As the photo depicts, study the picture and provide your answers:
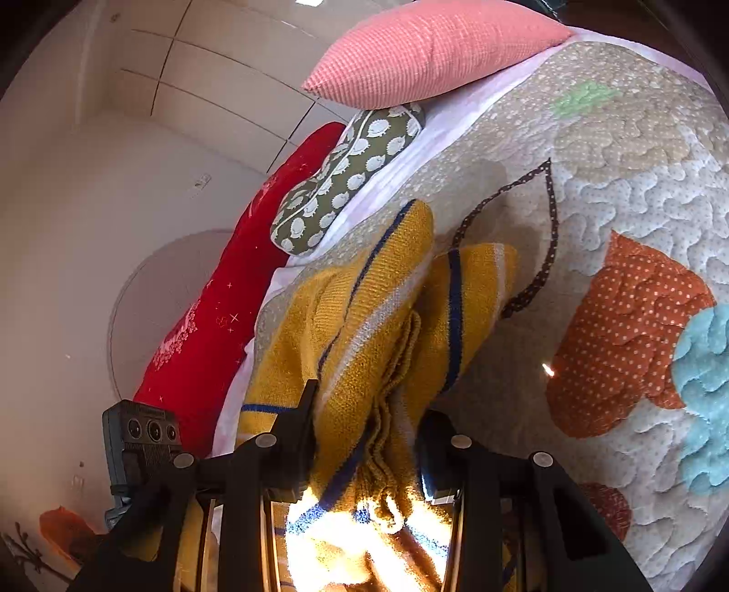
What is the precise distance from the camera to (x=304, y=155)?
3.028ft

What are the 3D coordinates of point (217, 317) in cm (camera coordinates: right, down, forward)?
(-38.3, 1.0, 68.4)

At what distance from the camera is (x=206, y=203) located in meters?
1.722

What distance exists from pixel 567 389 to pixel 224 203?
2.229 meters

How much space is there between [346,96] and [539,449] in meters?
0.386

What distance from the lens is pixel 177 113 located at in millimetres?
1490

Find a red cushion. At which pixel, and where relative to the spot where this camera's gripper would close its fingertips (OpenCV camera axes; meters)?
[228, 319], offset (-0.352, -0.019, 0.567)

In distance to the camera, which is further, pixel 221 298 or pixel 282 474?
pixel 221 298

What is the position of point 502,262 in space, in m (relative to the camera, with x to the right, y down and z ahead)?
(0.061, -0.022, 0.107)

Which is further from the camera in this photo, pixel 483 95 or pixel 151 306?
pixel 151 306

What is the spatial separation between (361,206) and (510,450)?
44.2cm

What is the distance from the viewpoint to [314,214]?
52.5cm

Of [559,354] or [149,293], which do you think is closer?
[559,354]

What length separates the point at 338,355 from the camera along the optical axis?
3.91 inches

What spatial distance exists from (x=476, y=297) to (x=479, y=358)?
83 millimetres

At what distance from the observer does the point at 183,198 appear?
5.265 feet

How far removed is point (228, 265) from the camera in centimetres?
71.7

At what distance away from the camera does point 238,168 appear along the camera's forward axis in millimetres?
1999
